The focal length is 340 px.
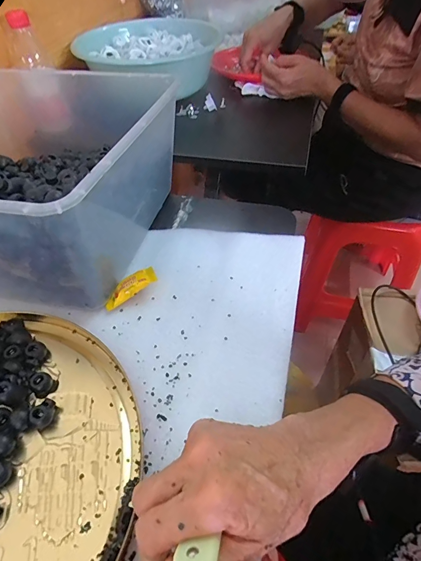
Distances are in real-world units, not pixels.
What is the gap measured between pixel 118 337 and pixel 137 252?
11.4cm

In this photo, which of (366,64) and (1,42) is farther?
(366,64)

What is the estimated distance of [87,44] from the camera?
2.354 ft

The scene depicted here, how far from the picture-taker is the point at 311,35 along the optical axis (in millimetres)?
1122

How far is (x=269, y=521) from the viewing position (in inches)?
7.46

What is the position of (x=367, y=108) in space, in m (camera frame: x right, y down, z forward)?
(0.291, -0.319, 0.637)

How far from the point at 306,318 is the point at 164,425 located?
0.995m

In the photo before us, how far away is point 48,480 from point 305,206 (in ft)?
2.655

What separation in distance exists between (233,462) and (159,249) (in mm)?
262

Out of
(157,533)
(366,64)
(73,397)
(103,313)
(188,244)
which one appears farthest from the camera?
(366,64)

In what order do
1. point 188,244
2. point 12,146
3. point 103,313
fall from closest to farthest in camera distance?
point 103,313
point 188,244
point 12,146

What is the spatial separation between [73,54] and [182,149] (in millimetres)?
281

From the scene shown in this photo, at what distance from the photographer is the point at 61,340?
332mm

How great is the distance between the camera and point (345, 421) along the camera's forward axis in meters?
0.249

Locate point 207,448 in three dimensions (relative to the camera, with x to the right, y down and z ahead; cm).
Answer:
(-0.1, 9.8, 20.0)

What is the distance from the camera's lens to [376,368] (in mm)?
598

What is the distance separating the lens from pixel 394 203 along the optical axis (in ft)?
2.594

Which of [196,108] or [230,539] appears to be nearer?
[230,539]

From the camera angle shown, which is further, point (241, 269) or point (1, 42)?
point (1, 42)

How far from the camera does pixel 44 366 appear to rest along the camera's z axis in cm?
31.3

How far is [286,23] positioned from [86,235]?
0.764 metres

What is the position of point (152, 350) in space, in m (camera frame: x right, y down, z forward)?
(-0.054, 0.065, 0.321)

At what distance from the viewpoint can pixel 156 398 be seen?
29.0cm
